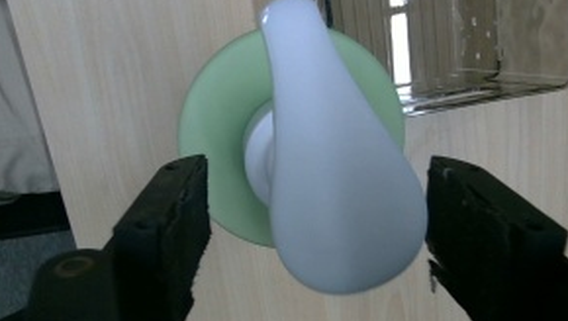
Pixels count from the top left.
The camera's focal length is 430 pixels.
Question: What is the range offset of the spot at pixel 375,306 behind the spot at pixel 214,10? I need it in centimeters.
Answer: 7.2

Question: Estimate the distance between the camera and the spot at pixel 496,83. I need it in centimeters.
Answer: 31.6

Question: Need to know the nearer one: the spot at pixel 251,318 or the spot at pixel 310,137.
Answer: spot at pixel 310,137

